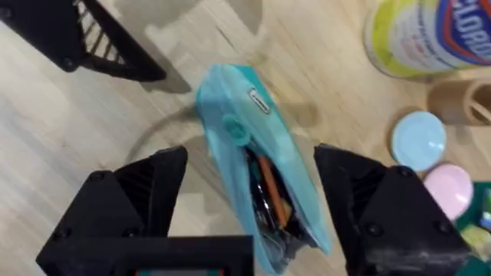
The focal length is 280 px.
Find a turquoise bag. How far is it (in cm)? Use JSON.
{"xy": [239, 114], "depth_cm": 25.2}
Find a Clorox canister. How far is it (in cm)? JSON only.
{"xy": [426, 35], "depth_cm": 26.6}
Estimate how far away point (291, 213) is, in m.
0.342
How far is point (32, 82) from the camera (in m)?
0.306
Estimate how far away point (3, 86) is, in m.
0.301
